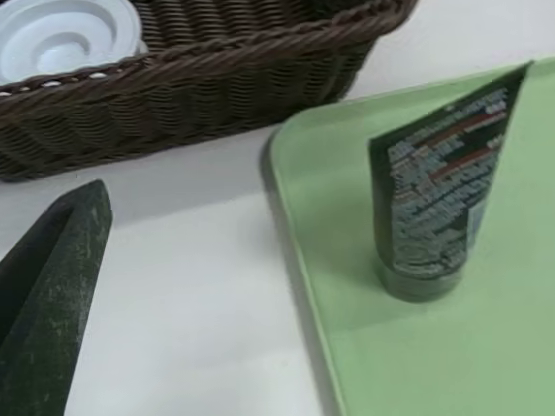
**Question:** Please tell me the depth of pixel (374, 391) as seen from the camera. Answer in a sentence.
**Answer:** Pixel (374, 391) lies at roughly 311 millimetres from the camera.

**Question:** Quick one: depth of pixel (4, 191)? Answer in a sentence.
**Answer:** Pixel (4, 191) lies at roughly 401 millimetres from the camera.

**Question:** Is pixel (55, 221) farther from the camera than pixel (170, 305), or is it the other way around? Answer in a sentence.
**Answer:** As for pixel (55, 221) and pixel (170, 305), the farther away is pixel (170, 305).

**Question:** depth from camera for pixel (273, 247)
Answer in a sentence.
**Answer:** The picture puts pixel (273, 247) at a depth of 364 millimetres.

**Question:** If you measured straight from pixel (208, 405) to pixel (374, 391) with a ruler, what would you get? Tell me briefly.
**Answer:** Straight-line distance, pixel (208, 405) to pixel (374, 391): 82 millimetres.

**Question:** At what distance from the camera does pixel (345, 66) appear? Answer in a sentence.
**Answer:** Along the camera's viewing axis, pixel (345, 66) is 370 millimetres out.

